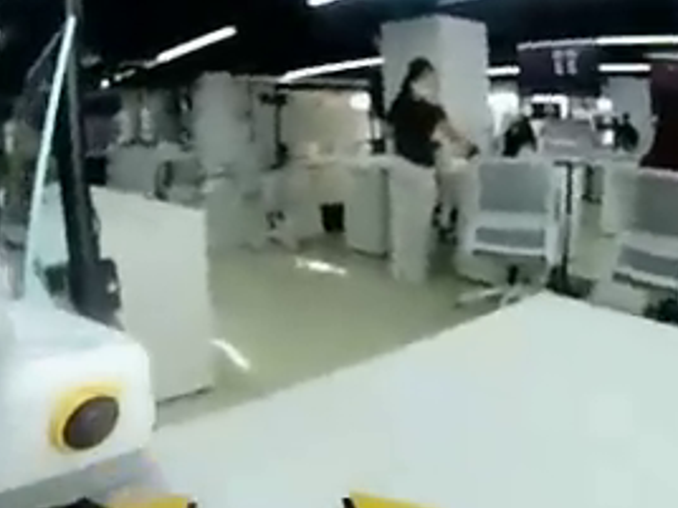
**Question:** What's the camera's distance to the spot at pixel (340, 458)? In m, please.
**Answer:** 0.457

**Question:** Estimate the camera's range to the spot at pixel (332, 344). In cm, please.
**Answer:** 256.1

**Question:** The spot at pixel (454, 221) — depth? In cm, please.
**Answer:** 358.4

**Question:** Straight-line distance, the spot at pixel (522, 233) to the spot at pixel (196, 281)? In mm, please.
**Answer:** 1735

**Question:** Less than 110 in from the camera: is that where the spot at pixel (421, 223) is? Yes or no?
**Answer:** No

